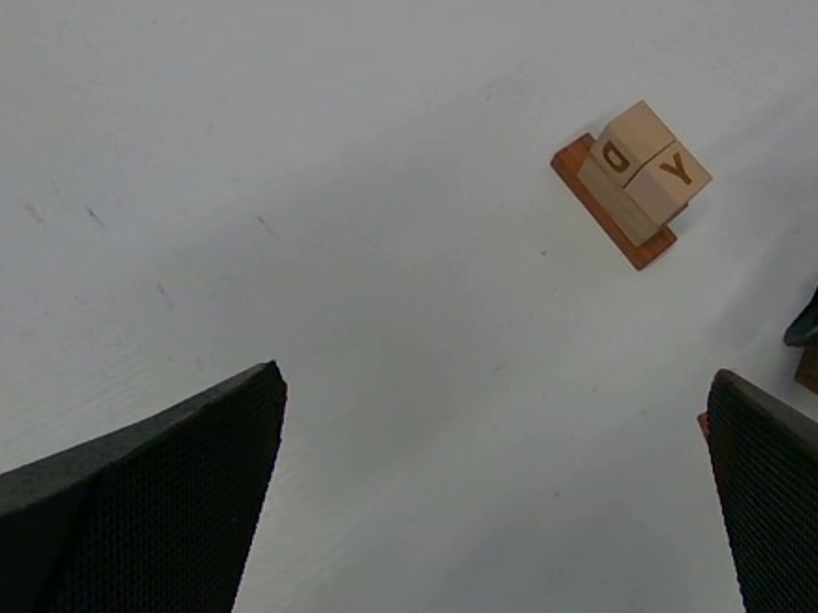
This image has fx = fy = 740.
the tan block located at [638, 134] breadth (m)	0.041
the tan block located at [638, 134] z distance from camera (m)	0.403
